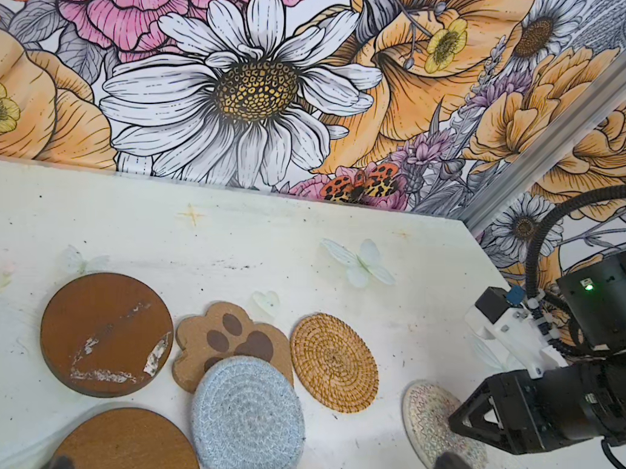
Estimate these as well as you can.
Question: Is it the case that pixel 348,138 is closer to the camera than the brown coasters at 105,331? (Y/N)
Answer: N.

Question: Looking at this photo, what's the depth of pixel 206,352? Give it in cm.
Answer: 37.0 centimeters.

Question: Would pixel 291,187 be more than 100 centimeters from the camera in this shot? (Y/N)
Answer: N.

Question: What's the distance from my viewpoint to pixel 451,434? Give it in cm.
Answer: 47.1 centimeters.

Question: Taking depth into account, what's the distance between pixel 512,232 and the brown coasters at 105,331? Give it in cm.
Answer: 77.7 centimeters.

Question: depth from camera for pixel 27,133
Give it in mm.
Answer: 413 millimeters.

